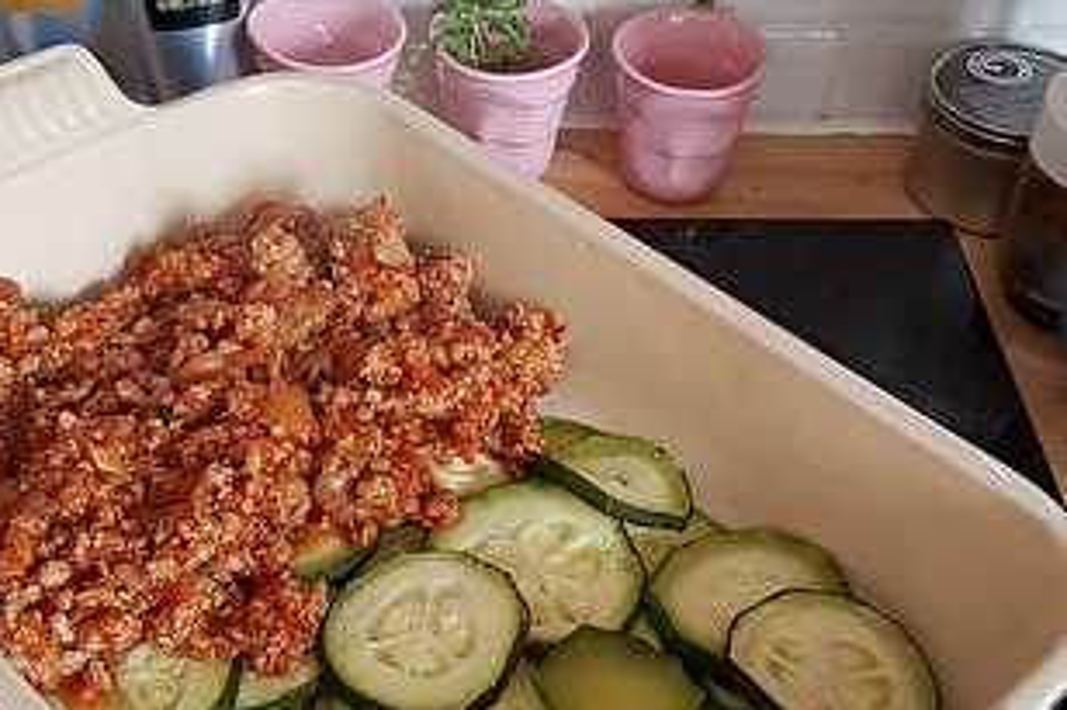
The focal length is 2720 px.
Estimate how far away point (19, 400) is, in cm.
83.3
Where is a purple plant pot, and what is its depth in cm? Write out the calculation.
Pixel: (517, 91)
Edges: (479, 140), (576, 15)
Span in pixels = sqrt((576 - 479)^2 + (140 - 15)^2) = 158 px
True span ≈ 5.4 cm
Depth = focal length * true span / span in pixels = 2720 * 5.4 / 158 = 93.0 cm
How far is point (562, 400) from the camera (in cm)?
86.5
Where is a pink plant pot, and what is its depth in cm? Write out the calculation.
Pixel: (684, 98)
Edges: (663, 199), (701, 12)
Span in pixels = sqrt((701 - 663)^2 + (199 - 12)^2) = 191 px
True span ≈ 6.7 cm
Depth = focal length * true span / span in pixels = 2720 * 6.7 / 191 = 95.4 cm
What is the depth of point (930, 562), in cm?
77.7
